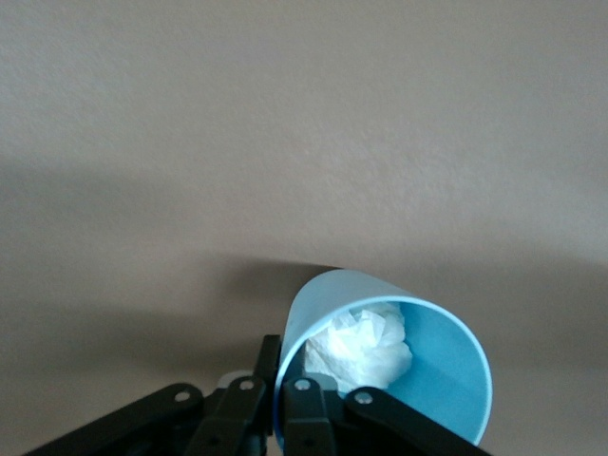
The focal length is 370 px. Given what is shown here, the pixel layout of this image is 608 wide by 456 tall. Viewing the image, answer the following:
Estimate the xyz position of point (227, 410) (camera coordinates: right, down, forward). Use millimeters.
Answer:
(-22, 50, 103)

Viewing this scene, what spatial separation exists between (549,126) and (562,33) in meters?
0.05

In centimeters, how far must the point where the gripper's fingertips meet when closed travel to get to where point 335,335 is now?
2.9

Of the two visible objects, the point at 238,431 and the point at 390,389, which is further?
the point at 390,389

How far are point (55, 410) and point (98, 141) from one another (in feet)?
0.43

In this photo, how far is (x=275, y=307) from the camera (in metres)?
0.19

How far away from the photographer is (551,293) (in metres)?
0.23

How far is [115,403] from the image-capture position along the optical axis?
18.3 centimetres

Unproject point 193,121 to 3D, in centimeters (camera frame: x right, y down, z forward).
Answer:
(-5.4, -5.2, 17.3)

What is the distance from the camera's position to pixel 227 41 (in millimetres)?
171

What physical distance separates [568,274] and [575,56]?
0.13 meters

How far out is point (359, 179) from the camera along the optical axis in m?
0.19

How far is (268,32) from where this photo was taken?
0.17m

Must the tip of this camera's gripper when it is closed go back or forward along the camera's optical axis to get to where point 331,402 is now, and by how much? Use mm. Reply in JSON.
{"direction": "back", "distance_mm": 45}

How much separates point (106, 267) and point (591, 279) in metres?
0.29

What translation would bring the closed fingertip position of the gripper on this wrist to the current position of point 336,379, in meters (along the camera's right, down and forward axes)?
(0.024, 0.007, 0.009)

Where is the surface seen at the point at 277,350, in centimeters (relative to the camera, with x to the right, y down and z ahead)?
(-1.2, 4.9, 15.2)

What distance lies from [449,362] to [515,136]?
0.14 m

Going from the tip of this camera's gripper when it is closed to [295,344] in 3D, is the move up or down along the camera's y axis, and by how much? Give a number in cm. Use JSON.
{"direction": "up", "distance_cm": 2.5}

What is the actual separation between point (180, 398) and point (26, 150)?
0.427 feet

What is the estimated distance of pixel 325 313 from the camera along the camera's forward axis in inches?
5.04

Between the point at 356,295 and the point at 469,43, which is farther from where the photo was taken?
the point at 469,43

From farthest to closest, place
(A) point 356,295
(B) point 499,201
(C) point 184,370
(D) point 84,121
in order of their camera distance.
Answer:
(B) point 499,201 > (C) point 184,370 > (D) point 84,121 > (A) point 356,295

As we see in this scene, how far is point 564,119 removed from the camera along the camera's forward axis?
0.21 m

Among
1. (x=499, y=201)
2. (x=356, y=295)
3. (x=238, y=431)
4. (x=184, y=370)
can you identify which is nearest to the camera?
(x=238, y=431)

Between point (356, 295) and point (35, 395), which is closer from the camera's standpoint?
point (356, 295)

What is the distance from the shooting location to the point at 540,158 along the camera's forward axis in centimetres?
21.4
